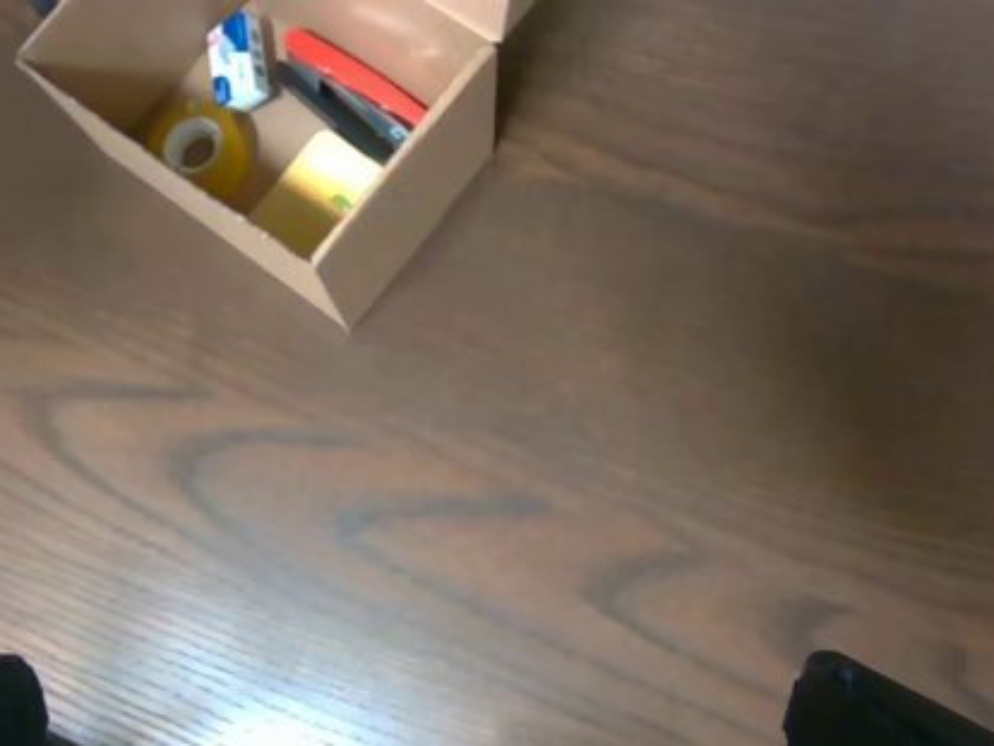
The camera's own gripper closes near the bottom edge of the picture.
<question>Left or right of the gripper: the box at (114, 56)?</question>
<answer>left</answer>
<question>How far in the gripper's pointing direction does the box at (114, 56) lie beyond the fingertips (centimetres)? Just the number.</question>
<answer>40.8</answer>
<question>In the picture from the camera on the wrist, what's the up/down difference between the box at (114, 56) and the gripper's direction line (centimetres)? Just the number. Count down as positive.</question>
<answer>-8.1</answer>
